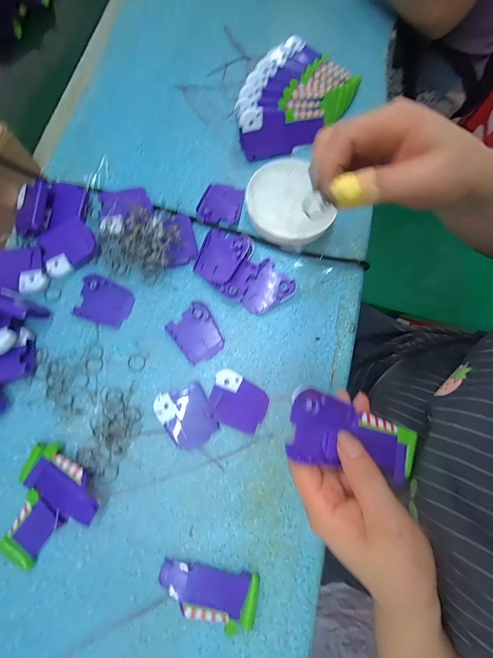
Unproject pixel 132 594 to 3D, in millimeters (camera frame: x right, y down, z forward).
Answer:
(-105, 242, 261)

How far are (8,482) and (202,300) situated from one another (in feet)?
0.86

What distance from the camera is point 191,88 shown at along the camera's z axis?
0.39 metres

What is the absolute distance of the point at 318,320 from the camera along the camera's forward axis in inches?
12.94

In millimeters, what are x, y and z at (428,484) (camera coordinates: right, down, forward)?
(142, 121, 224)

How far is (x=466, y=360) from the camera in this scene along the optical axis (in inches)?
10.48

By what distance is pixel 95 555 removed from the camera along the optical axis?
0.27m

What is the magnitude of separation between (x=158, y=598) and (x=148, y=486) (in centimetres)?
9.2

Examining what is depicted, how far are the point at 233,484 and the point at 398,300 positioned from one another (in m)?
0.59

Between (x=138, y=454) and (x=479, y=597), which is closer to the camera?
(x=479, y=597)

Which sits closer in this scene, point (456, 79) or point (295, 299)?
point (295, 299)

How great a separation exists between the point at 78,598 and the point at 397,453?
0.31 m

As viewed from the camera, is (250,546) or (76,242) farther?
(76,242)

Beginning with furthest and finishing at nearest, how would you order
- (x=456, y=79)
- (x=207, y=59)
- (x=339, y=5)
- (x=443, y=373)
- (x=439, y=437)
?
(x=456, y=79) → (x=339, y=5) → (x=207, y=59) → (x=443, y=373) → (x=439, y=437)

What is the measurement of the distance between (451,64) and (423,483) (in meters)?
0.73

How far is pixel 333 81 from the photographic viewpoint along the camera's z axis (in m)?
0.38

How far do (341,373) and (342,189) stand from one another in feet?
0.63

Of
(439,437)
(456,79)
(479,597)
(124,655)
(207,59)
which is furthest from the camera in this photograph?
(456,79)

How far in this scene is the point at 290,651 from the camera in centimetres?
25.4

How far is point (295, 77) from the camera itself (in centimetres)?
35.7

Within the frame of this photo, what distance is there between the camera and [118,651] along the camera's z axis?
250 millimetres

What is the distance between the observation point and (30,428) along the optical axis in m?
0.29

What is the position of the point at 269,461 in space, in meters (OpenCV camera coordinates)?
(0.024, 0.135, 0.291)
